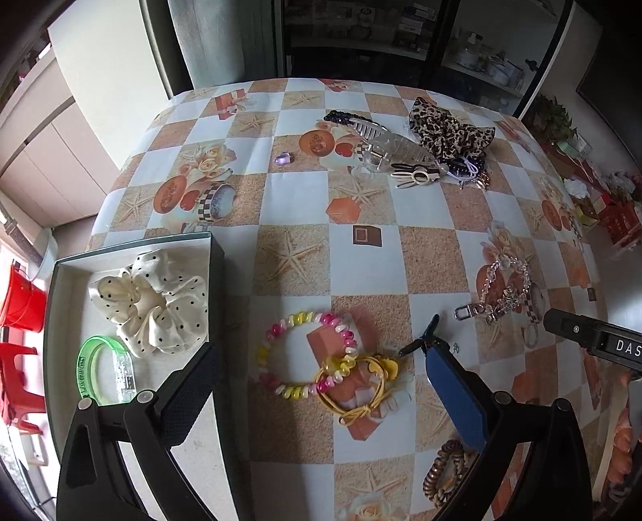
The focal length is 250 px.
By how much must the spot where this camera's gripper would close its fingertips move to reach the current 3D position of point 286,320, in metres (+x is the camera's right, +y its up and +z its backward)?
(-0.028, 0.000, -0.053)

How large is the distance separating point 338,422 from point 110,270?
0.832 feet

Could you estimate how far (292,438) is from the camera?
152 mm

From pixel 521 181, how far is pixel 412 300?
284 millimetres

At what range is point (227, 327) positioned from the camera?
0.590 feet

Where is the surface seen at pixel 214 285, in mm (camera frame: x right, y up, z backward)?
(-78, -8, -166)

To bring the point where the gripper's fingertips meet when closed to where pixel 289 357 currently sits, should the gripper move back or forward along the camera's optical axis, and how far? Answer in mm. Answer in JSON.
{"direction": "forward", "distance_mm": 44}

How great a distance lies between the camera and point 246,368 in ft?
0.56

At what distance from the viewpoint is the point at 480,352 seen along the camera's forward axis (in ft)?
0.59

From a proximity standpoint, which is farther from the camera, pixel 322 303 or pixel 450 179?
pixel 450 179

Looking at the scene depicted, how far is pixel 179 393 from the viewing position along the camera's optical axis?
0.220 ft

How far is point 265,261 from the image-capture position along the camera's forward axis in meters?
0.20

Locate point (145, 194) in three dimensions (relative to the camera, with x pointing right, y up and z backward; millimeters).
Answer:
(-210, 94, -225)

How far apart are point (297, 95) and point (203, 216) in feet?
0.81

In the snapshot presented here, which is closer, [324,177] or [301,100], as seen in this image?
[324,177]

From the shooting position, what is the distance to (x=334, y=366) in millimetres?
164

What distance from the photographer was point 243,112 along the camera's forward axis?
28.5cm

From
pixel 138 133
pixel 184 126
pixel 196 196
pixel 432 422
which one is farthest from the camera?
pixel 138 133

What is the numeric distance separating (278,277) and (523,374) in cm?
25.4

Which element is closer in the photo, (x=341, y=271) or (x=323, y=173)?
(x=341, y=271)

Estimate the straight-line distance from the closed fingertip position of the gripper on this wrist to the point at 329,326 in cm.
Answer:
5.5

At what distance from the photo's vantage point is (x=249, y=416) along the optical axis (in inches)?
6.13

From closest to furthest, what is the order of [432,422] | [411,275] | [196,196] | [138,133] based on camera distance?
[432,422] → [411,275] → [196,196] → [138,133]

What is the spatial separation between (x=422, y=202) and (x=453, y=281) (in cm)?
8.8

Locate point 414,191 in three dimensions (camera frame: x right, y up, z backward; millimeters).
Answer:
(95, 87, -239)

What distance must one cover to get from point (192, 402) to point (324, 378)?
0.356 ft

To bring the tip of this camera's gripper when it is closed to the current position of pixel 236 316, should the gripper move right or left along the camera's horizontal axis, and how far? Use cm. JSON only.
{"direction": "left", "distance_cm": 6.9}
